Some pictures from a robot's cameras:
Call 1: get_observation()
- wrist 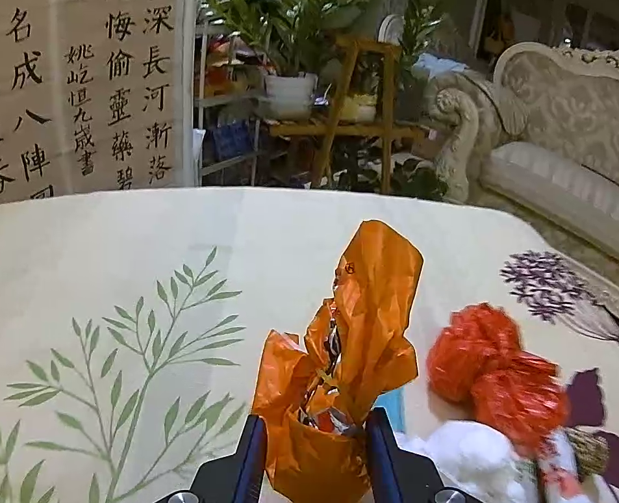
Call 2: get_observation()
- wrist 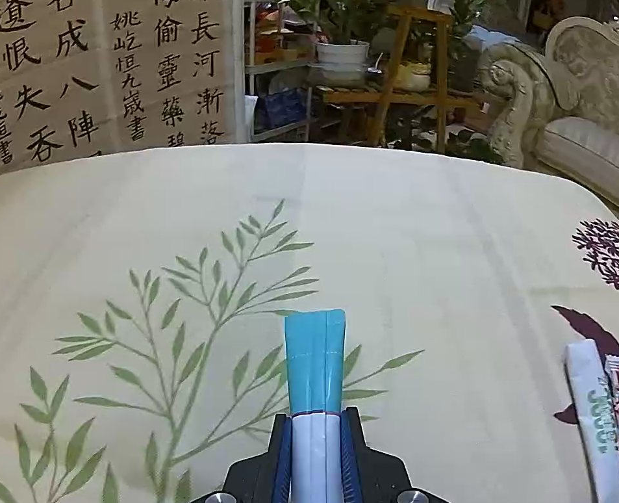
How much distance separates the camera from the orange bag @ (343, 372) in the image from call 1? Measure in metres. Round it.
0.11

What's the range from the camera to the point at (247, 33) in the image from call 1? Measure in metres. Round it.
0.95

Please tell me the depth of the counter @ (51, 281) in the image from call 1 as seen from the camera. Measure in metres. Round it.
0.24

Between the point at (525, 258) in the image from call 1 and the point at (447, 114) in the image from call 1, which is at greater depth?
point at (447, 114) in the image from call 1

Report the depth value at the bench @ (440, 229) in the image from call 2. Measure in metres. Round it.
0.26

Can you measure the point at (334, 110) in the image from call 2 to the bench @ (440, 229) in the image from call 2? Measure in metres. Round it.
1.26

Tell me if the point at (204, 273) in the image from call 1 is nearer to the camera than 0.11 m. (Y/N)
N

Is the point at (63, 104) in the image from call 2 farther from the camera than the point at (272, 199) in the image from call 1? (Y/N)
Y

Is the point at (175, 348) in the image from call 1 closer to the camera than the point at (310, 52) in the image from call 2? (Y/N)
Y

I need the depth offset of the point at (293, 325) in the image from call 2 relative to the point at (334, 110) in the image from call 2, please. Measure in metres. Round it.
-1.27

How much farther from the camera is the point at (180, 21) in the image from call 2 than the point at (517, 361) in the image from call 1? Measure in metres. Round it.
0.60

